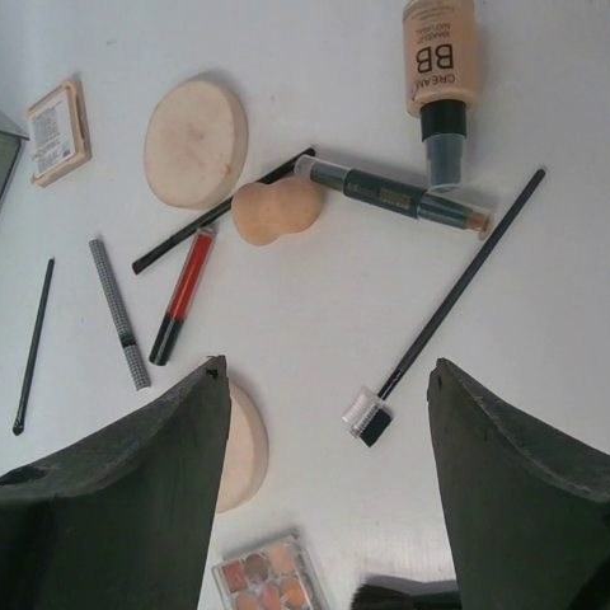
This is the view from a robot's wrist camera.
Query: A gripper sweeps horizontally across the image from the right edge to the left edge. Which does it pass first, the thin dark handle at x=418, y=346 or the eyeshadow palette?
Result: the thin dark handle
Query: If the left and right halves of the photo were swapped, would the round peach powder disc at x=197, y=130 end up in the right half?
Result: yes
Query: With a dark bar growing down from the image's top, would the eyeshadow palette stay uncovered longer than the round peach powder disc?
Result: yes
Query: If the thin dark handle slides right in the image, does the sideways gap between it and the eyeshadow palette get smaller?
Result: no
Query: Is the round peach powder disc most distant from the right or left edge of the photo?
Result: right
